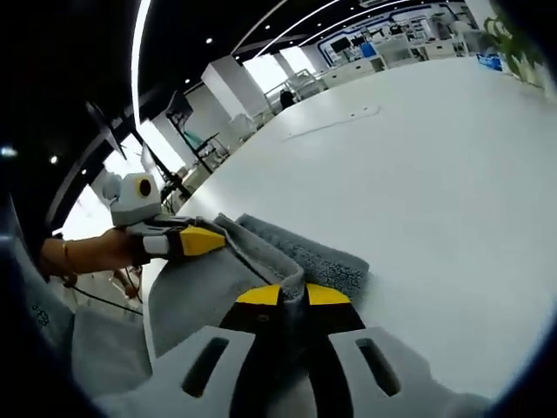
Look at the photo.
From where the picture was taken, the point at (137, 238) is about 6 inches away.
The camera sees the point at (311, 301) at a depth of 3 inches.
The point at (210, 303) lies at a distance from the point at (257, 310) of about 4 inches.
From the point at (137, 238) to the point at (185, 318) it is 4 inches.
